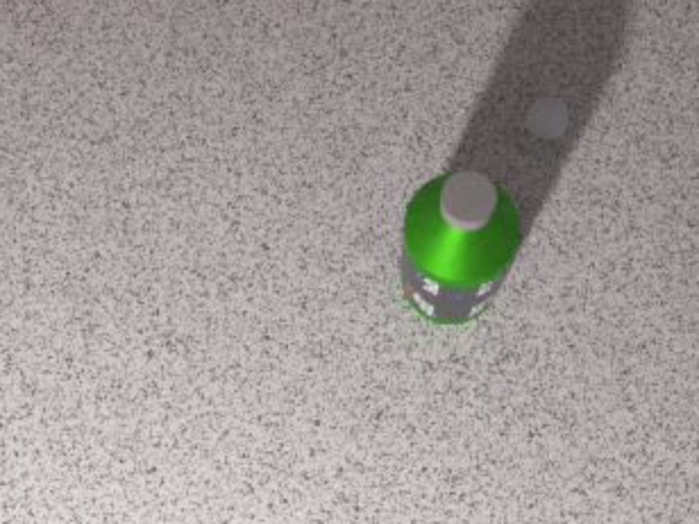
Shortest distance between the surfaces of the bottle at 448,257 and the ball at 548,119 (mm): 86
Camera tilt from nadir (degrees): 17
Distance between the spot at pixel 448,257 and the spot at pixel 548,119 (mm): 178
